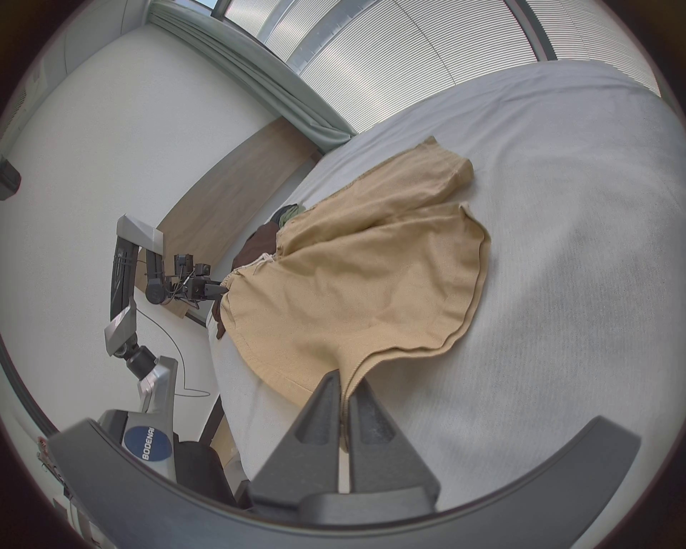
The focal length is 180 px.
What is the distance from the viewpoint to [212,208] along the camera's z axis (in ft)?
2.882

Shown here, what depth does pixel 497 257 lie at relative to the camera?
0.389 ft

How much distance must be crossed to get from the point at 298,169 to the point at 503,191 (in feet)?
4.455

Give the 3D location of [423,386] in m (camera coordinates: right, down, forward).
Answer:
(0.055, 0.075, 0.108)

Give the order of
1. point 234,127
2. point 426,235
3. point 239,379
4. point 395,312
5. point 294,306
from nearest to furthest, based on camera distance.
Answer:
1. point 395,312
2. point 426,235
3. point 294,306
4. point 239,379
5. point 234,127

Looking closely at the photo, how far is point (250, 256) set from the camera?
0.570 metres

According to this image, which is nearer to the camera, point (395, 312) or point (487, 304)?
point (487, 304)

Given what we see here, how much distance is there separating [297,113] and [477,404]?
1.556 metres

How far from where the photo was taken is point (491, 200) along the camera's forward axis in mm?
147

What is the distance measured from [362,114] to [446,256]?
1.367m

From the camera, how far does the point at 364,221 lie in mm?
233

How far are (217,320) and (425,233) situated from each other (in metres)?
0.701

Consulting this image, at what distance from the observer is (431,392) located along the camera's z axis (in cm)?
10.2

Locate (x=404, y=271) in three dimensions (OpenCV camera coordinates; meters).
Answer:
(0.059, -0.003, 0.169)

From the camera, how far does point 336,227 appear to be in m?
0.262

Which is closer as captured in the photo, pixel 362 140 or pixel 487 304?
pixel 487 304

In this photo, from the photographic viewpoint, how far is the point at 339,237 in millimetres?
252

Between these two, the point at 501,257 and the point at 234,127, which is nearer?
the point at 501,257

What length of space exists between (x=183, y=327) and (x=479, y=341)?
124.2 cm

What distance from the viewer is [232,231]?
951mm

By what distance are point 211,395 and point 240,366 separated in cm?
105.2

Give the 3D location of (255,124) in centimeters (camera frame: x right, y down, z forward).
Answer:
(-61.5, -107.9, 102.3)

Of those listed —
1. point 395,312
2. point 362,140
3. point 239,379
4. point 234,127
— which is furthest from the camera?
point 234,127
